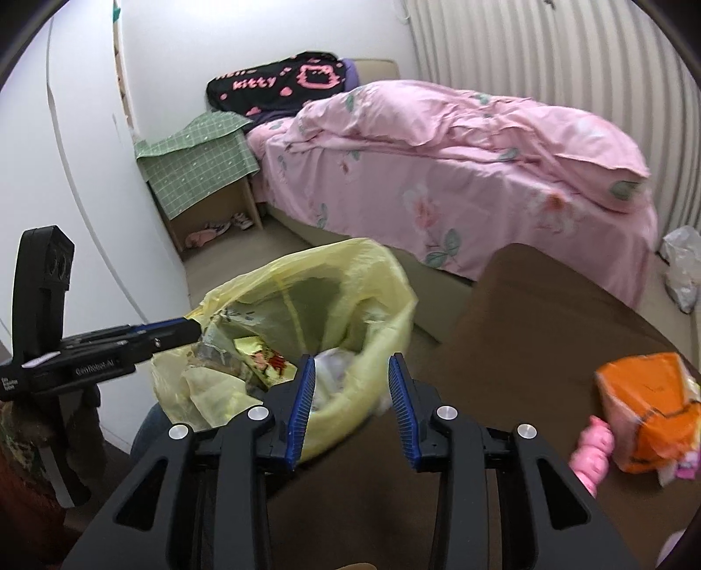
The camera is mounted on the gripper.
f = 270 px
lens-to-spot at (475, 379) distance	20 centimeters
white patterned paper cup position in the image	Not in the image
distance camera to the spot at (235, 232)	174 centimeters
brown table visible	Yes
